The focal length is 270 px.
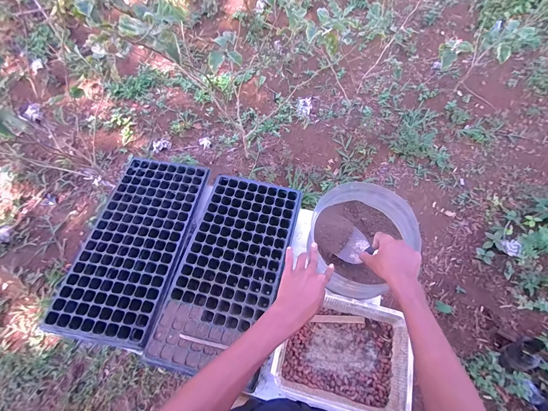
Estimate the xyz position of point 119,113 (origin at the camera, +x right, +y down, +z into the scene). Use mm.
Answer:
(-1124, -681, 2050)

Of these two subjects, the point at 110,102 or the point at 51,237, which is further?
the point at 110,102

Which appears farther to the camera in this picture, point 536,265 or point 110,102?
point 110,102

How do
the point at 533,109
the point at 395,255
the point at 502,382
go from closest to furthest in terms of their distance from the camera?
1. the point at 395,255
2. the point at 502,382
3. the point at 533,109

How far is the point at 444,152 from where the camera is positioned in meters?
1.690

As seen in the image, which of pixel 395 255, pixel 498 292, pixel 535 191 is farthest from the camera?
pixel 535 191

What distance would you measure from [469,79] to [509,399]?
191.7 centimetres

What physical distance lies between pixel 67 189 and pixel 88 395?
128.7cm

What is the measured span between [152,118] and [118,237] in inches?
60.39

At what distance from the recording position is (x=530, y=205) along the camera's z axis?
1.506 meters

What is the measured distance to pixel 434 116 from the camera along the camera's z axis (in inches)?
71.30

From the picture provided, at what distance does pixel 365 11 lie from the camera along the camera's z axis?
7.331 ft

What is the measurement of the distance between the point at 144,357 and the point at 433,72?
260.9 cm

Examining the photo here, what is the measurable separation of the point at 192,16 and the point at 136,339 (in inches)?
102.81

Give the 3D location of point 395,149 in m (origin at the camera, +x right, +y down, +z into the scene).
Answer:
(0.790, -0.365, 1.722)

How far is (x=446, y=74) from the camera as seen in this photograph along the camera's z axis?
2.063 m

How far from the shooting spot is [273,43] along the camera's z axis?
234.8 cm

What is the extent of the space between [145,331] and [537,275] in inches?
64.21

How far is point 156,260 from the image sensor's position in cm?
76.9

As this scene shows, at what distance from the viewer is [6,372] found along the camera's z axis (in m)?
1.413

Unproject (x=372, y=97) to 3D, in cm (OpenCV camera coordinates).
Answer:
(76.2, -83.6, 204.8)

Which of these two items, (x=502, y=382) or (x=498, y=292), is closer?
(x=502, y=382)

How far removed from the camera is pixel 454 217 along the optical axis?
61.92 inches
